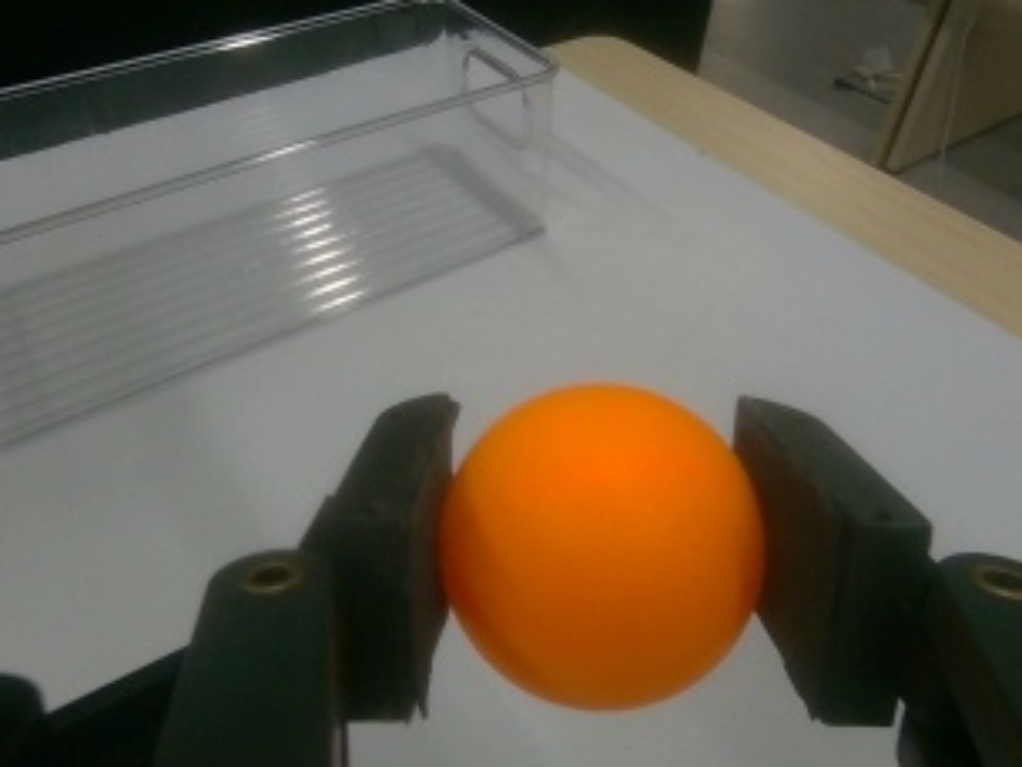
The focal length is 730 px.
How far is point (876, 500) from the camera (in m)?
0.072
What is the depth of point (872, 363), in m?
0.275
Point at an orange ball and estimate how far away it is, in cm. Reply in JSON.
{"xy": [601, 520], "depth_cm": 7.0}
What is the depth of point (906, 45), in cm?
207.1
